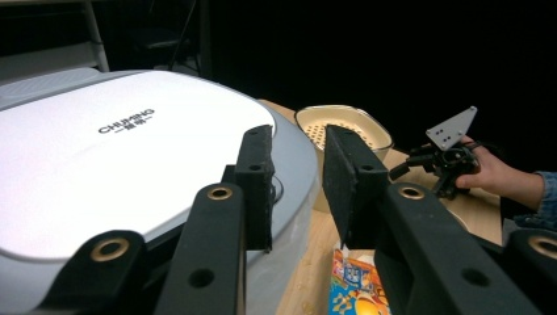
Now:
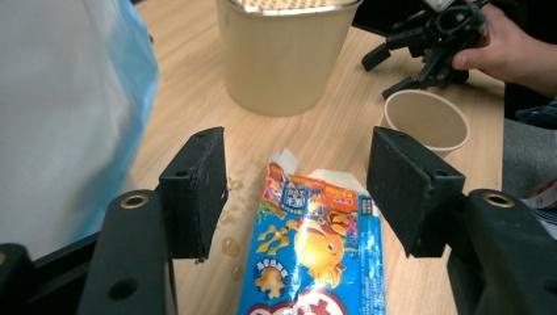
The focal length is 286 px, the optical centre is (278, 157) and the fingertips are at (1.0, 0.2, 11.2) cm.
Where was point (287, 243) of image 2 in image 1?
[350, 307]
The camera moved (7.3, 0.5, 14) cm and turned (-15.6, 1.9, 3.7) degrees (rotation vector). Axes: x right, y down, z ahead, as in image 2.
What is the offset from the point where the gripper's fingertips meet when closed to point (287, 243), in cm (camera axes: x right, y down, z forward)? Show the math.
In image 1: (350, 307)
Lens distortion: small
Without the rotation = (350, 307) rotated by (15.6, -1.9, -3.7) degrees = (340, 213)
Disparity in x = 340 - 287 = 53 px
Pixels from centre = 340 - 278 = 62 px
Depth = (focal length × move right - pixels from centre × move ahead) / disparity = (286 × 7.3 - 62 × 14) / 53 = (2087.8 - 868) / 53 = 1219.8 / 53 = 23.0 cm
Right of the camera = (x - centre x) × depth / focal length = (287 - 278) × 23.0 / 286 = 0.7 cm
Down from the camera = (y - centre y) × depth / focal length = (243 - 157) × 23.0 / 286 = 6.9 cm
Offset = (right, down, depth) - fingertips = (0.7, 6.9, 23.0) - (1.0, 0.2, 11.2) = (-0.3, 6.7, 11.8) cm
If I closed now, would that point be between the fingertips? no
